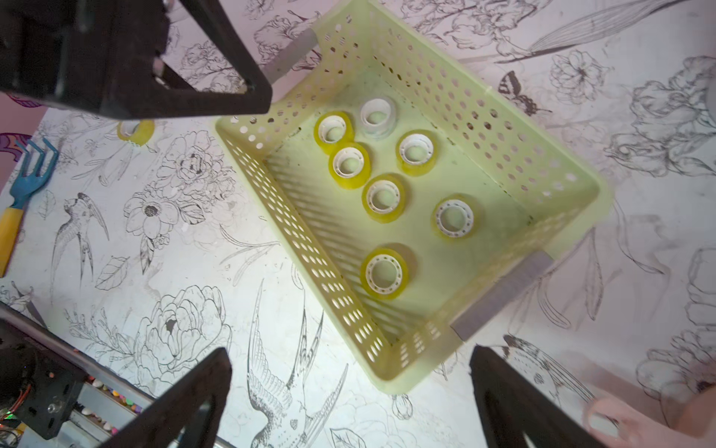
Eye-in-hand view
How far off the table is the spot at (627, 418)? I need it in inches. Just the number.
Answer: 1.2
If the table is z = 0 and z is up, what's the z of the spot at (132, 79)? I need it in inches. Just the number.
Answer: 8.7
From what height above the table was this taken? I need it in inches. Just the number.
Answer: 10.9
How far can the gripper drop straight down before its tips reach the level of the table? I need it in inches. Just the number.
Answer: 6.9
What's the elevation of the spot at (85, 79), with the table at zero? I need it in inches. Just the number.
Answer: 9.1
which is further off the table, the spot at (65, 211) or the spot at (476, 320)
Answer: spot at (476, 320)
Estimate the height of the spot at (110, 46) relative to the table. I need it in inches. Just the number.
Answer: 9.1
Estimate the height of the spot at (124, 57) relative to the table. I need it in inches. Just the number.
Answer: 8.9
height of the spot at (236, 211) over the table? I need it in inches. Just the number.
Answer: 0.0
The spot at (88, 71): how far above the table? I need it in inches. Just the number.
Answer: 9.1
